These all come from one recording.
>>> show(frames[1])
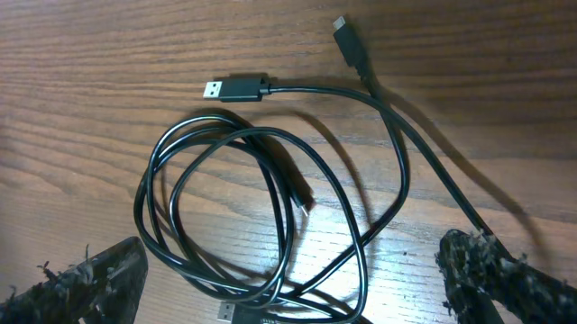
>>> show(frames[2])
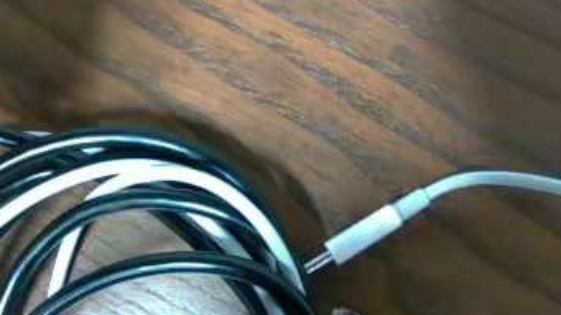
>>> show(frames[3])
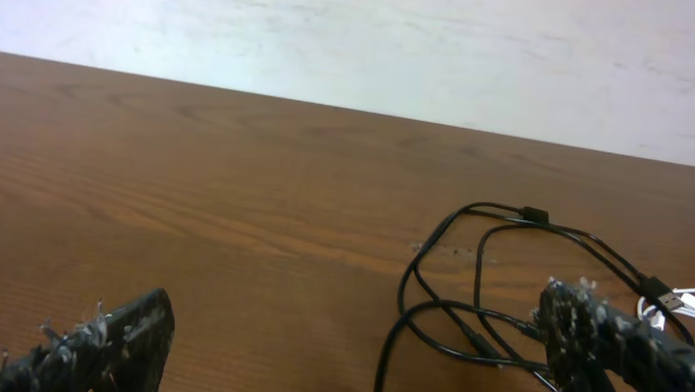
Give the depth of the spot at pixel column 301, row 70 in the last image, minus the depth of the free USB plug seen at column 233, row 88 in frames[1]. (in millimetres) 408
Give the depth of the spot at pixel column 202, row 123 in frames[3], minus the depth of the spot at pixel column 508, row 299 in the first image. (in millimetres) 429
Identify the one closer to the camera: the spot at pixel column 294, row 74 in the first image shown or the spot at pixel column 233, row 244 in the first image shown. spot at pixel column 294, row 74 in the first image shown
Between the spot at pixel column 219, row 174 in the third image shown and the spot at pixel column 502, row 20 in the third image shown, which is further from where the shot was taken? spot at pixel column 502, row 20 in the third image shown
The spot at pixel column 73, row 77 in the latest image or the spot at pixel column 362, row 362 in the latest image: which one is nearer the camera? spot at pixel column 362, row 362 in the latest image
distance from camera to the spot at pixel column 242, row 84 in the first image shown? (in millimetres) 178
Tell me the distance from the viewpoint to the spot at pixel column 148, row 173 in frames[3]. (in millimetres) 389
